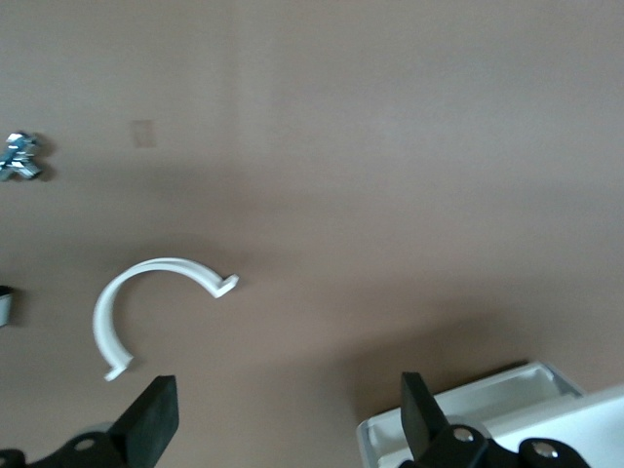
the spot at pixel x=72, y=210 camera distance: 422 millimeters.
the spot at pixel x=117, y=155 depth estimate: 412 millimeters.
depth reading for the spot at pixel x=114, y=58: 388 millimeters.
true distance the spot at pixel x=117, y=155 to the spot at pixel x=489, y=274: 470 millimeters.
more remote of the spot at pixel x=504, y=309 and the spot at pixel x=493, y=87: The spot at pixel x=504, y=309.
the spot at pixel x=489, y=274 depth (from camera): 487 millimeters.
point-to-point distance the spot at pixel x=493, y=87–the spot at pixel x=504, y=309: 282 millimeters.
